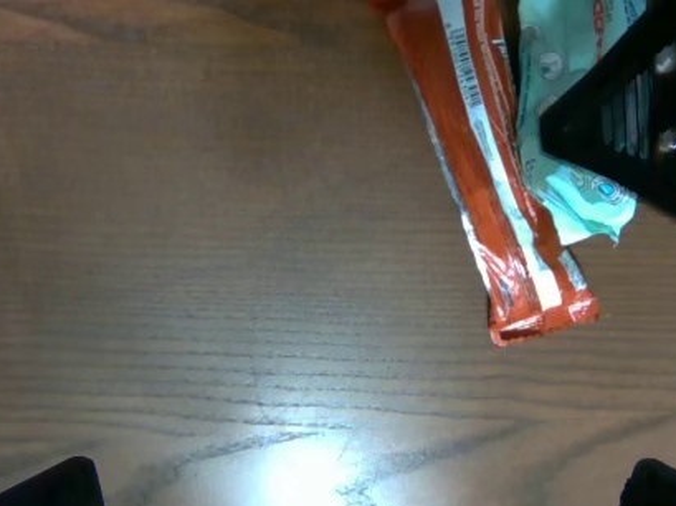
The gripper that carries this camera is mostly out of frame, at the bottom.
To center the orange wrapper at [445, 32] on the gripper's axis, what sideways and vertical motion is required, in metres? 0.035 m right, then 0.074 m up
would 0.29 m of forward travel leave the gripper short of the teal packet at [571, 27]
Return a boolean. False
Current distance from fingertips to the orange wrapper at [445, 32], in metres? 0.186 m
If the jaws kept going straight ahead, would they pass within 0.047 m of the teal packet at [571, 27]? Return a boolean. False
